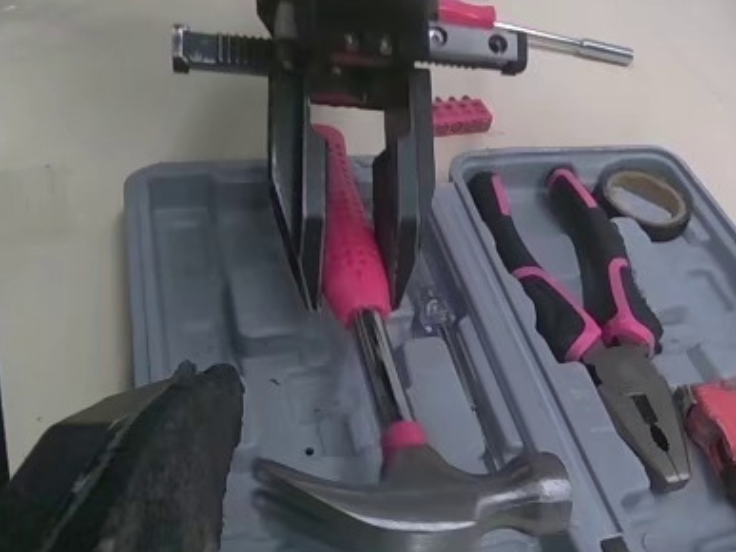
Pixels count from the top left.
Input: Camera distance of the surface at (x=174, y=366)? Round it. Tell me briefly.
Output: 24 cm.
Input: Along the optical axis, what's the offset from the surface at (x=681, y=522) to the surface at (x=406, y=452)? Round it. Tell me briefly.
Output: -4 cm, approximately.
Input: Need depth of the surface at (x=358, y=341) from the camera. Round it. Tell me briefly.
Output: Approximately 21 cm.
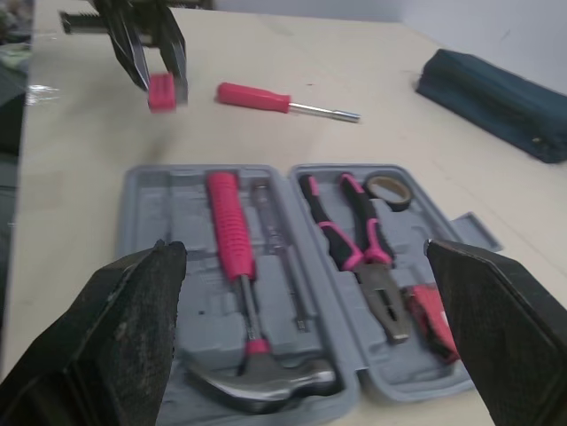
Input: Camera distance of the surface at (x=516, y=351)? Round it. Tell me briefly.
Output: 6 cm.
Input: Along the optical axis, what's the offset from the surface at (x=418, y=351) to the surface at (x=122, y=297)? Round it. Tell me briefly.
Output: -13 cm, approximately.
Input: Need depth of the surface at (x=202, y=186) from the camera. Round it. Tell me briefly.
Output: Approximately 26 cm.
